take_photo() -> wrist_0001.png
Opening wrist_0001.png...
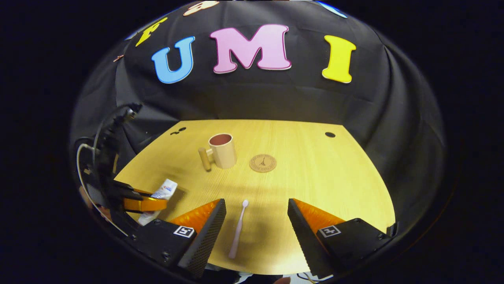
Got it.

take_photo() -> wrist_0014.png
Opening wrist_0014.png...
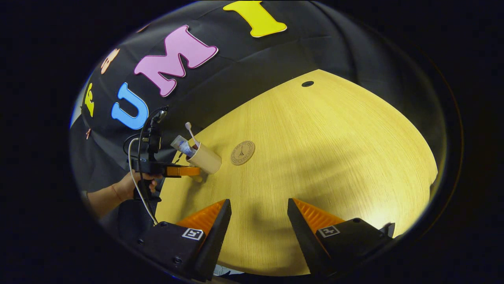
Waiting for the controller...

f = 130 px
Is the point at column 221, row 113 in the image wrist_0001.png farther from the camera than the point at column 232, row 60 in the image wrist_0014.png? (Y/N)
Y
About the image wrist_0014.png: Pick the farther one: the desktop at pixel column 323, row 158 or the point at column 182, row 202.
The point at column 182, row 202
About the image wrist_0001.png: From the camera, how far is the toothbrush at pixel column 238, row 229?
~21.3 cm
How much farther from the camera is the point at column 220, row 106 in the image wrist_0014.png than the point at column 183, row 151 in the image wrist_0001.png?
13.3 cm
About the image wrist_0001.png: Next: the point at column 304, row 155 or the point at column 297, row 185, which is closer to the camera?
The point at column 297, row 185
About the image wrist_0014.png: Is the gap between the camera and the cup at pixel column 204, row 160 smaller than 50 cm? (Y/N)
Y
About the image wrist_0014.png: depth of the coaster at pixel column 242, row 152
~37.4 cm
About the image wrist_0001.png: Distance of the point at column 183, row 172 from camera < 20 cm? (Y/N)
N
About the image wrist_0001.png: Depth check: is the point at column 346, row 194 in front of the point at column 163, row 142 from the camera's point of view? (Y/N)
Y
